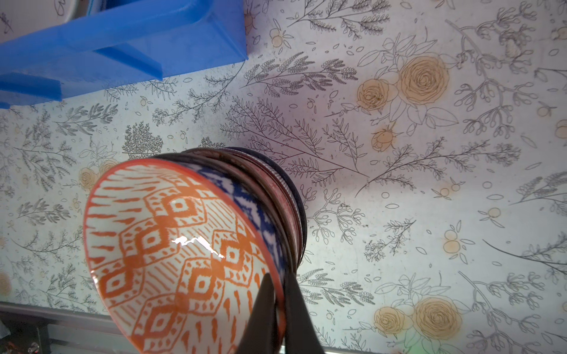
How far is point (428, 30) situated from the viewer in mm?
169

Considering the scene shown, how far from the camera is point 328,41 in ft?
0.612

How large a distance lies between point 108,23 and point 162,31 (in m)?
0.032

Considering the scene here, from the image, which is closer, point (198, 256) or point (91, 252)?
point (91, 252)

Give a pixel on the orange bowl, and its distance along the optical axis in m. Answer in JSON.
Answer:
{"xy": [171, 245], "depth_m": 0.144}

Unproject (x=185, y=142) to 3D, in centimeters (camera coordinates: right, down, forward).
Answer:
(-10.8, -3.2, 22.8)

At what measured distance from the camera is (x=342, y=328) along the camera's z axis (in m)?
0.204

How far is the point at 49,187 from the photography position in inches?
11.10

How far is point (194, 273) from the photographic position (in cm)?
14.5

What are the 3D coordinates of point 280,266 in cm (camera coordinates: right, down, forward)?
(0.0, 3.6, 8.1)

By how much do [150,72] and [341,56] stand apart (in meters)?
0.184

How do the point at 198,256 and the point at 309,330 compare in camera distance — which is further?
the point at 198,256

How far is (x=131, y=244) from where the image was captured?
12.8 cm

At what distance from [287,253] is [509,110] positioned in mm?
212

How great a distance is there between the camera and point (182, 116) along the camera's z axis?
0.226 m

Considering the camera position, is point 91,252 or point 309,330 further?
point 91,252

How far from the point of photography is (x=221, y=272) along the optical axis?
143 mm

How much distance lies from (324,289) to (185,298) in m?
0.134
